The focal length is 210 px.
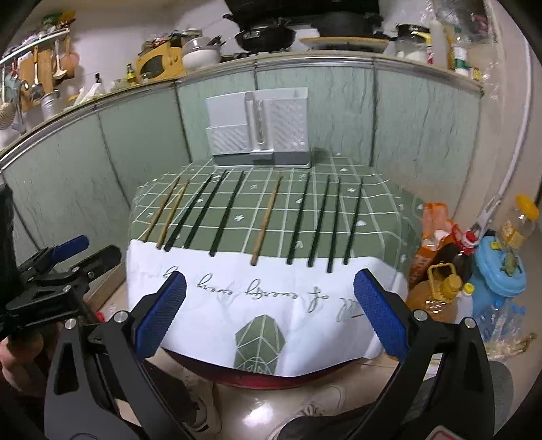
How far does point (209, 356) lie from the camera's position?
15.8cm

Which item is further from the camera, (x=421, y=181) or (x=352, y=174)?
(x=421, y=181)

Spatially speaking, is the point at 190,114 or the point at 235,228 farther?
the point at 190,114

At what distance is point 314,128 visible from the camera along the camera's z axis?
2.383 ft

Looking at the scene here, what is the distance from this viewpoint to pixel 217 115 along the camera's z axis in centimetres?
44.7

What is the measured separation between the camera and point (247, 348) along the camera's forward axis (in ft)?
0.538

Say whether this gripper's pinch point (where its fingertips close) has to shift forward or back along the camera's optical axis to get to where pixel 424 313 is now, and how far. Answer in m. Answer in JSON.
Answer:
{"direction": "back", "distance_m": 0.067}

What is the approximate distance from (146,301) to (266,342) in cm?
13.4

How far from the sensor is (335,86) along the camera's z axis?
0.599 metres

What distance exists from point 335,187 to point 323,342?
0.956ft

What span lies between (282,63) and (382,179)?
1.861 ft

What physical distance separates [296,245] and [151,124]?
88.9 centimetres

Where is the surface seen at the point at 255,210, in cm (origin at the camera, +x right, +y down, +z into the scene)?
(-2.3, -1.0, 34.7)

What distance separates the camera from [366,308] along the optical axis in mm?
93

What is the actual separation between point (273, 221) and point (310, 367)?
0.213m

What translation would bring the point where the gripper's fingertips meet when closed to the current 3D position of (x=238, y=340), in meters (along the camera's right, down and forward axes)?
(-0.030, 0.081, 0.042)

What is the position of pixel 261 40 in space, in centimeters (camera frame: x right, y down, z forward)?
(-3.8, -84.4, 73.3)

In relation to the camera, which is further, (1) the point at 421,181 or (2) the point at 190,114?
(2) the point at 190,114

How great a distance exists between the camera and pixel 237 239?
296 mm

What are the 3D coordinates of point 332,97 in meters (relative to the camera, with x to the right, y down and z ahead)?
(0.226, -0.422, 0.629)

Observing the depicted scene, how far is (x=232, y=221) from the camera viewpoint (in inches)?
12.94

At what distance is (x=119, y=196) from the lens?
0.708 metres

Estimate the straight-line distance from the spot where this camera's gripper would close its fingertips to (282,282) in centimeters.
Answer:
10.8

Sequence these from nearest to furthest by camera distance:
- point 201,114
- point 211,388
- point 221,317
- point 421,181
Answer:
1. point 221,317
2. point 211,388
3. point 421,181
4. point 201,114

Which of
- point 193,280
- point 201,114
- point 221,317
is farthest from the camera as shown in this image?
point 201,114

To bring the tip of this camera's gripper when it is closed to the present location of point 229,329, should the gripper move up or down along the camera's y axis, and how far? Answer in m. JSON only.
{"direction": "down", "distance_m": 0.075}

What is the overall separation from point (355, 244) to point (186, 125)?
3.296 feet
